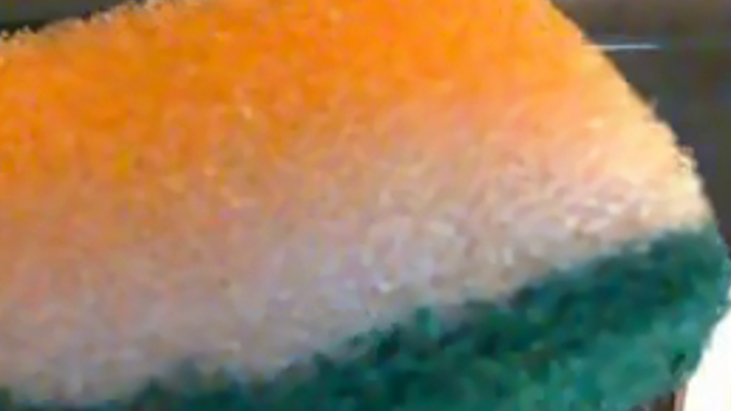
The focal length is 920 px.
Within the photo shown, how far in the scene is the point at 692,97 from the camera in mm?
400

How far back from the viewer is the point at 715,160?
40.4 cm

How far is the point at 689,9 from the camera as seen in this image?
40.3 cm

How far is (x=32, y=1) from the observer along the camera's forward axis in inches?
13.16

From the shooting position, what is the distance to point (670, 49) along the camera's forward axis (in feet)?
1.301
